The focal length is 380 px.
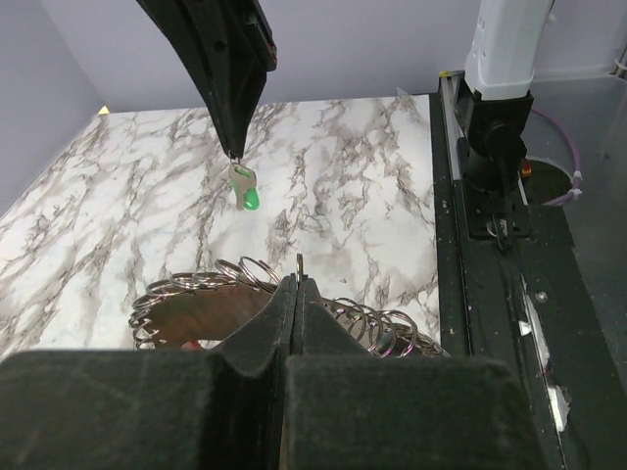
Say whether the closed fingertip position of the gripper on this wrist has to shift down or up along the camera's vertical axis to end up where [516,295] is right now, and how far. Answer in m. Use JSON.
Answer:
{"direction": "down", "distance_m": 0.041}

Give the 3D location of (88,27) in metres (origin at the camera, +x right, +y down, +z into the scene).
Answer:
(-0.449, -0.418, 0.749)

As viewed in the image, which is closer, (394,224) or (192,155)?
(394,224)

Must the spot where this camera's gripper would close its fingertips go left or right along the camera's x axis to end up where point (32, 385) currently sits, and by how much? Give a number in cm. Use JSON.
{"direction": "left", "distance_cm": 1.7}

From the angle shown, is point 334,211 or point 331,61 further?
point 331,61

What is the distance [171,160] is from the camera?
0.680m

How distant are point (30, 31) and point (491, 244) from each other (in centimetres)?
87.0

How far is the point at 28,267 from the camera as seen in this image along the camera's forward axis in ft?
1.817

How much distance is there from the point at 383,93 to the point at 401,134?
182 mm

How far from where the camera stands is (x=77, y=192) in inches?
25.99

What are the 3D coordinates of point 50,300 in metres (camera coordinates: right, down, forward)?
(-0.355, 0.081, 0.507)

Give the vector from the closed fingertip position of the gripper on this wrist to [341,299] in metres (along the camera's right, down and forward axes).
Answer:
(0.035, 0.048, 0.283)

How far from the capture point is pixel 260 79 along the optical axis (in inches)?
12.67

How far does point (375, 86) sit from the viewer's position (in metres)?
0.757

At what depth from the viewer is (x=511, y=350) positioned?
1.232 ft

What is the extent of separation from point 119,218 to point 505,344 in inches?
22.01

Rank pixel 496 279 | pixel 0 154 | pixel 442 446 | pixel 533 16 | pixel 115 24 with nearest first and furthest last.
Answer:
pixel 442 446
pixel 533 16
pixel 496 279
pixel 0 154
pixel 115 24

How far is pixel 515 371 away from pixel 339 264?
8.58 inches

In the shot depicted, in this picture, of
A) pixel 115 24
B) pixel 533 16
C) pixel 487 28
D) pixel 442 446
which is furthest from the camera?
pixel 115 24

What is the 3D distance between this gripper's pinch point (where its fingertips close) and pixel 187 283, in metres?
0.048

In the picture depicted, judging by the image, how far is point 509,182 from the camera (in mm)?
477

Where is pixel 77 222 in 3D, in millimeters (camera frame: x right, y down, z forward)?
(-379, -27, 605)

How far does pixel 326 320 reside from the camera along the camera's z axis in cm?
9.9

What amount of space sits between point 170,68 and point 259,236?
49.2 cm

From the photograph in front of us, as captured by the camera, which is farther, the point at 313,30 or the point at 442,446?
the point at 313,30

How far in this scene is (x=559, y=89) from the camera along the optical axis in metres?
0.641

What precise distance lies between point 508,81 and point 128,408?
0.449m
